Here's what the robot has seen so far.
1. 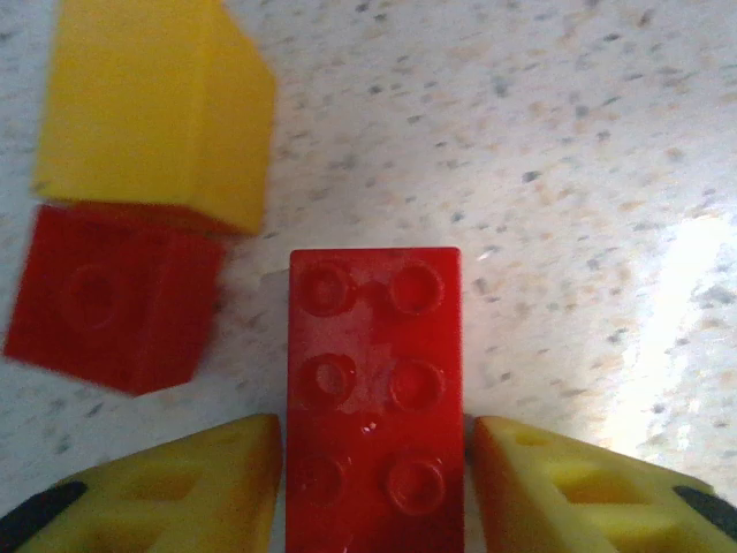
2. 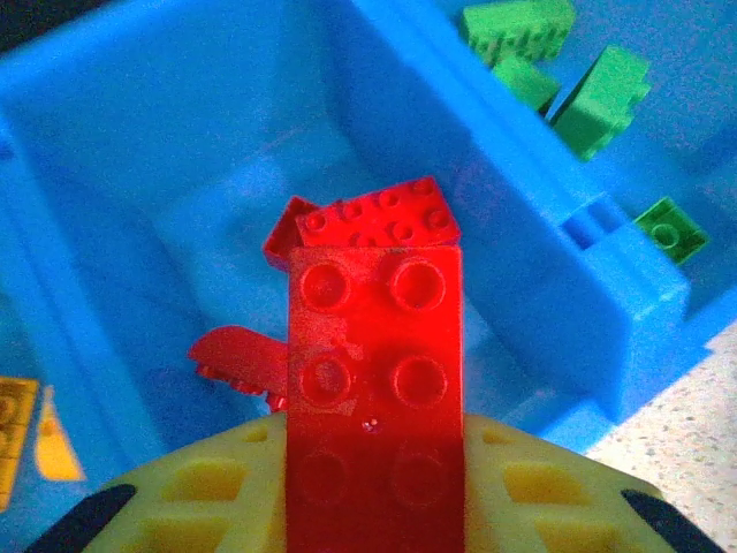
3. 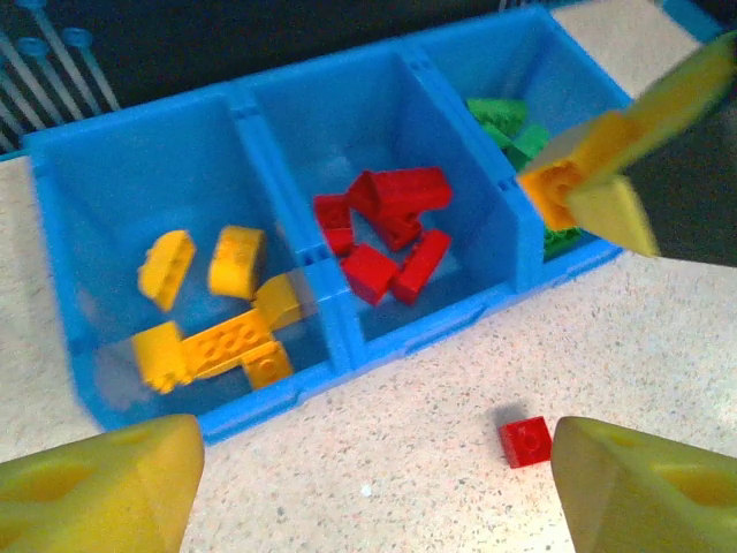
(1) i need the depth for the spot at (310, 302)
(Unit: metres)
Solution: 0.299
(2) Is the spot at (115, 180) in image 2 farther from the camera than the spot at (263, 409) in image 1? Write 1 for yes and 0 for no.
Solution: 1
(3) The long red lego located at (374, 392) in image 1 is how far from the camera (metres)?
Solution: 0.081
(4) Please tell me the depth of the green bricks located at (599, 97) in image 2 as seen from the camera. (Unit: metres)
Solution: 0.178
